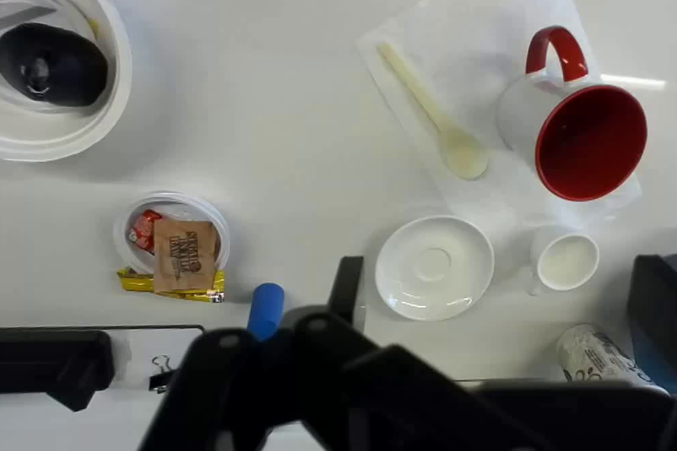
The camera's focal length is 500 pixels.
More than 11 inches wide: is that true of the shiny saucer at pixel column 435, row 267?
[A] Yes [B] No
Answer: [B] No
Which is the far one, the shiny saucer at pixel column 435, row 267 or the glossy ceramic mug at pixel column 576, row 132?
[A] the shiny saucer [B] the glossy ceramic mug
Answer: [A] the shiny saucer
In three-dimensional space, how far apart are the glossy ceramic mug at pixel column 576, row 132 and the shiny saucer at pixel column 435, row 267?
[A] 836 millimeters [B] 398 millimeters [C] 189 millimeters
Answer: [C] 189 millimeters
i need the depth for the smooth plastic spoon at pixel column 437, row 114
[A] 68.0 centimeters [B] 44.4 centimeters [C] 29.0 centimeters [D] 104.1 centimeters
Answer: [B] 44.4 centimeters
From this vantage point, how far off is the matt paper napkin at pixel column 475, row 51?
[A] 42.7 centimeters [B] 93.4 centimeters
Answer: [A] 42.7 centimeters
